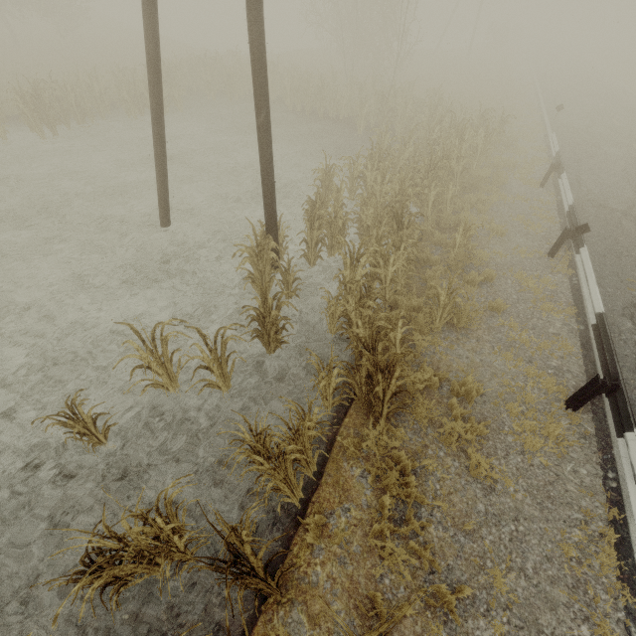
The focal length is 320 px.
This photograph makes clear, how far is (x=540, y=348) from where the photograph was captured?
631 centimetres

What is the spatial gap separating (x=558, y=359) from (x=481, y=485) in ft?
10.8

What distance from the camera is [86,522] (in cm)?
429

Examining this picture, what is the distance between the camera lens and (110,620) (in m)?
3.64

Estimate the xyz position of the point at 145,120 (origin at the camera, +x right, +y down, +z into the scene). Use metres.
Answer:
(-8.59, -9.83, 15.84)

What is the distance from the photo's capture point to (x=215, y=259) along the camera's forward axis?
8453mm

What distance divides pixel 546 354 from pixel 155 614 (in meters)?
7.43

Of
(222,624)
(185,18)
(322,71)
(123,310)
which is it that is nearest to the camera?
(222,624)

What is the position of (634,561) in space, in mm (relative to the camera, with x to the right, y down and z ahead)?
(3874, 2986, 3893)

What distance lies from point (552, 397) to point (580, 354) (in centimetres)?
149

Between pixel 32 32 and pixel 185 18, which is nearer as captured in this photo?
pixel 32 32

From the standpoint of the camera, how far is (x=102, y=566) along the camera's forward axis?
320 cm

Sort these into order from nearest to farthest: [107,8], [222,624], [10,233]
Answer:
[222,624] → [10,233] → [107,8]

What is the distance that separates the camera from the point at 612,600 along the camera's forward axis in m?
3.71

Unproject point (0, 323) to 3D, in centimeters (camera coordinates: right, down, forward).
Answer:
(-665, 11, 666)

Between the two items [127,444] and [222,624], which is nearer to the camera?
[222,624]

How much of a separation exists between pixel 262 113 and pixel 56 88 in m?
15.2

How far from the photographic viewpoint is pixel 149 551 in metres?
3.47

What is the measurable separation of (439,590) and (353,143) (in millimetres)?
16063

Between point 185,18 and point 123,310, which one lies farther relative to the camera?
point 185,18

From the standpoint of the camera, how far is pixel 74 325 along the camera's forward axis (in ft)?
22.0

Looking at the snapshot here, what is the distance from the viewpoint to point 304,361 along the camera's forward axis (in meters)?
6.26
